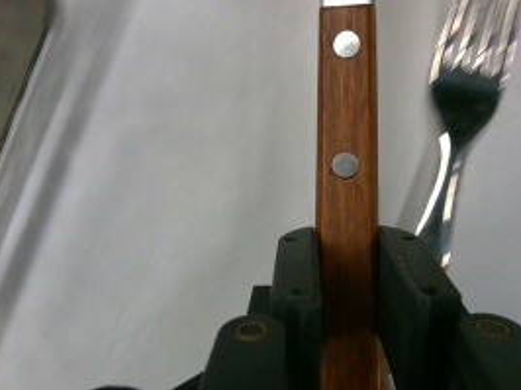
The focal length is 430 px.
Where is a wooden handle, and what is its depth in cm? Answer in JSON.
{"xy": [347, 91], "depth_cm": 8.2}
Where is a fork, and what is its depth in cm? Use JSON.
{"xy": [476, 40], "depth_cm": 14.0}
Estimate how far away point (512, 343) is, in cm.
6.1
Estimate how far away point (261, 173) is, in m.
0.145
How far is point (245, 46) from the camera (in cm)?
14.7
